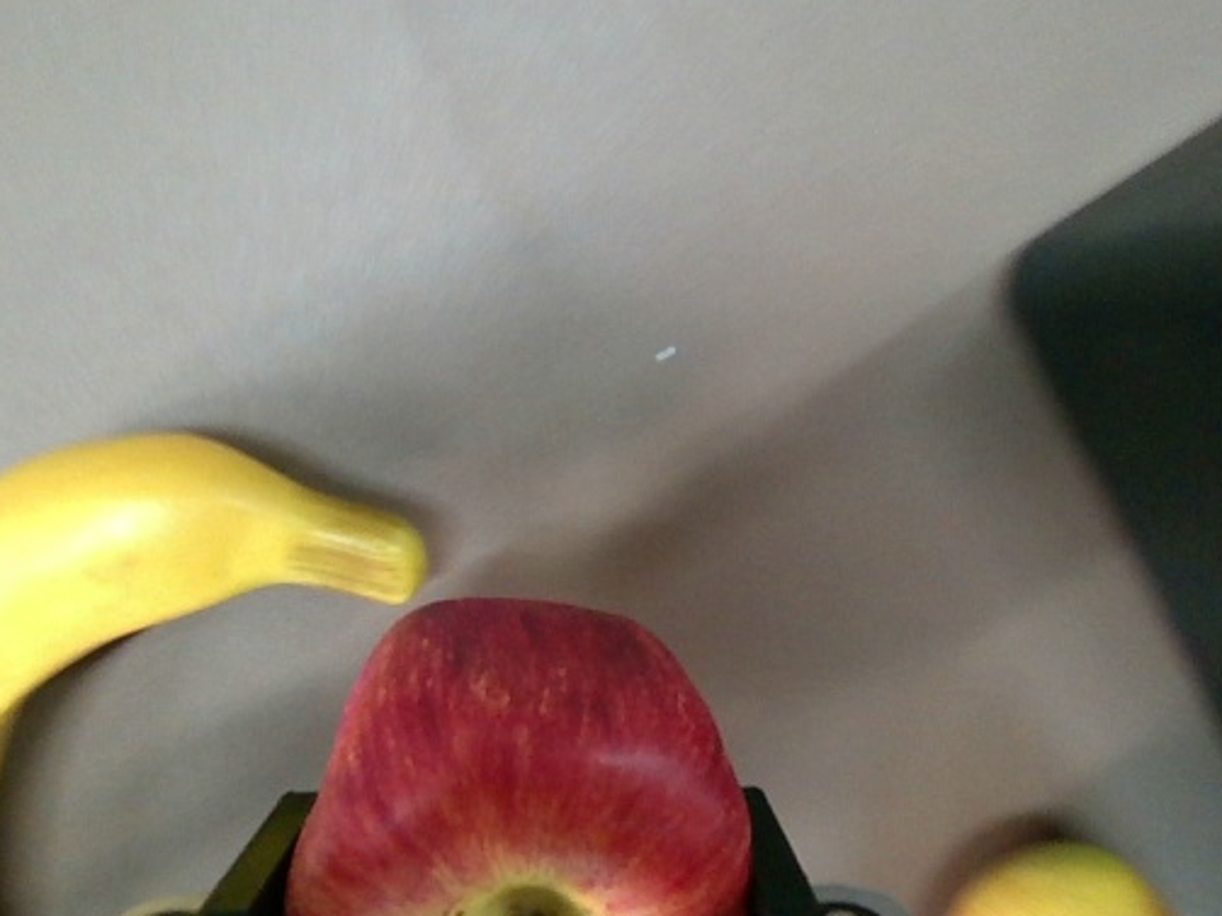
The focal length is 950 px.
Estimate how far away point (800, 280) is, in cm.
20.2
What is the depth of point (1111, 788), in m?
0.235
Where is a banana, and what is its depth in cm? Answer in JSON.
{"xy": [32, 637], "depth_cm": 16.9}
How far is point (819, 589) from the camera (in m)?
0.217
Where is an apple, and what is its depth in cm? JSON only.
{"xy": [521, 844], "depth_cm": 11.6}
